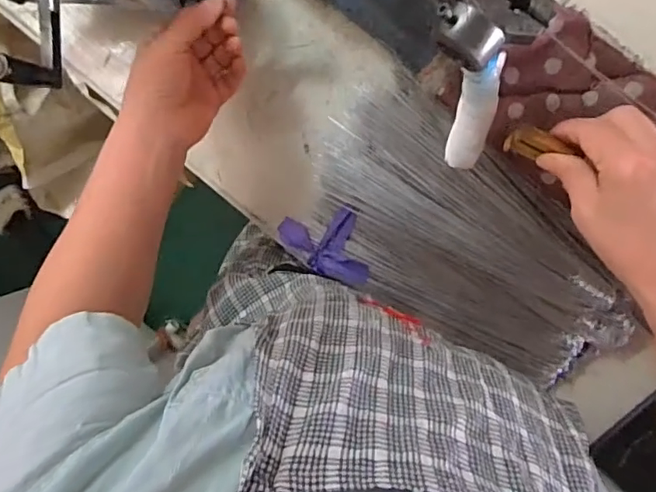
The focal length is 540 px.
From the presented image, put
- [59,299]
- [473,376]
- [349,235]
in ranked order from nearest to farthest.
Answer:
[473,376], [59,299], [349,235]

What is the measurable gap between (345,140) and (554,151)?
0.180 m

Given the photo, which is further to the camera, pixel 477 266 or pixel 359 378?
pixel 477 266

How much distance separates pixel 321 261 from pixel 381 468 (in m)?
0.258

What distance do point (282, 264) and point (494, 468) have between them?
0.949 ft

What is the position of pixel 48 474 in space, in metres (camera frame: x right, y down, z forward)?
(-0.118, 0.096, 0.227)

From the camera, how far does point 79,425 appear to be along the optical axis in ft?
0.831

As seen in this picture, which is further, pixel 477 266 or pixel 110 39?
pixel 110 39

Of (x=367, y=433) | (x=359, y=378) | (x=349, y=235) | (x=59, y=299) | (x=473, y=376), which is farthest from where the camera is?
(x=349, y=235)

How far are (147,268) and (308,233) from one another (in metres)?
0.144

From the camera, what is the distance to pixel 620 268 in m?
0.331

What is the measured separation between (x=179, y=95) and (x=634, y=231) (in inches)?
12.79

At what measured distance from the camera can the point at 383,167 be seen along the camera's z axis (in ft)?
1.533

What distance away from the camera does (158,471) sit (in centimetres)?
22.2

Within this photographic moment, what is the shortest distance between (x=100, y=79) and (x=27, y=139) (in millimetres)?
179

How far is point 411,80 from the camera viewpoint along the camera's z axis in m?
0.448

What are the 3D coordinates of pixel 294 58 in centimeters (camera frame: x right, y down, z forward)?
(-3.0, -17.0, 48.7)

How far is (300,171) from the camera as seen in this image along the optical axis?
0.504 m

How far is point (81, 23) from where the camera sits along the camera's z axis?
521mm

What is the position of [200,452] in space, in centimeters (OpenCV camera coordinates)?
(-5.6, 9.0, 23.5)

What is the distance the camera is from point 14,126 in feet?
1.918

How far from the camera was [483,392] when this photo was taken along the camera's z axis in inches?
12.54

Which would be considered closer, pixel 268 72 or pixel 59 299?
pixel 59 299
